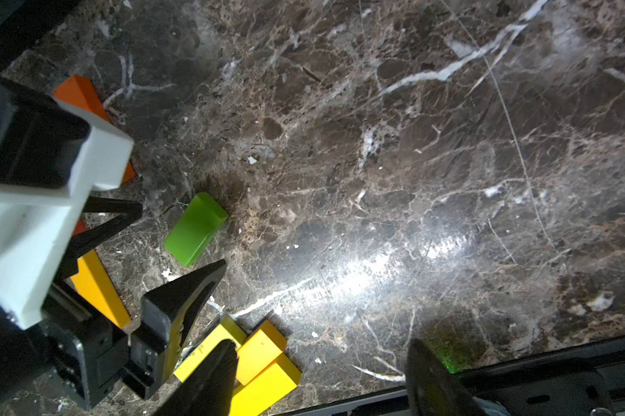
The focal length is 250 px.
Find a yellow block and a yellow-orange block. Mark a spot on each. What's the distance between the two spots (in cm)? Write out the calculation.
Yellow block: at (276, 381), depth ≈ 23.5 cm
Yellow-orange block: at (266, 343), depth ≈ 22.9 cm
Difference in the image plane ≈ 3.8 cm
Depth difference = 23.5 − 22.9 = 0.6 cm
Straight-line distance = √(difference in the image plane² + depth difference²) = √(3.8² + 0.6²) = 3.8 cm
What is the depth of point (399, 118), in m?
0.183
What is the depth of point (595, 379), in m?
0.167
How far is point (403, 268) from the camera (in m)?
0.204
